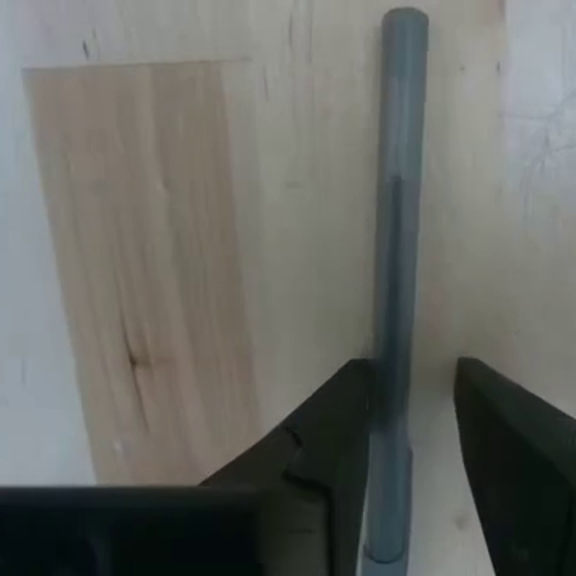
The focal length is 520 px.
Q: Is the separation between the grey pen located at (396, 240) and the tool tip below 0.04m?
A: Yes
